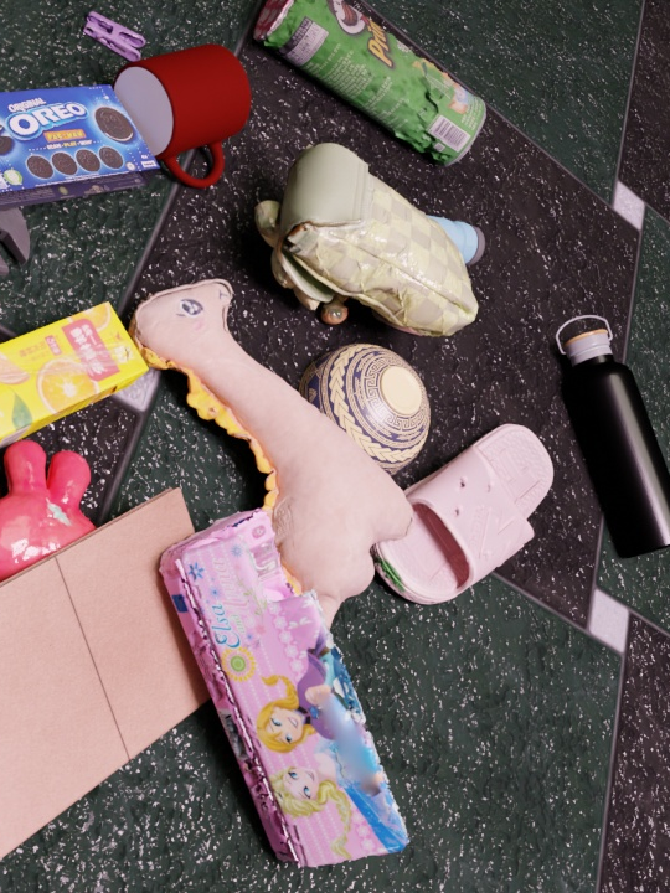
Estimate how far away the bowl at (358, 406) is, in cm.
90.4
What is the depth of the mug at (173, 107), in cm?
89.1
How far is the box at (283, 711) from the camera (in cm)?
73.2
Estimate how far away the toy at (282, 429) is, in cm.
82.2
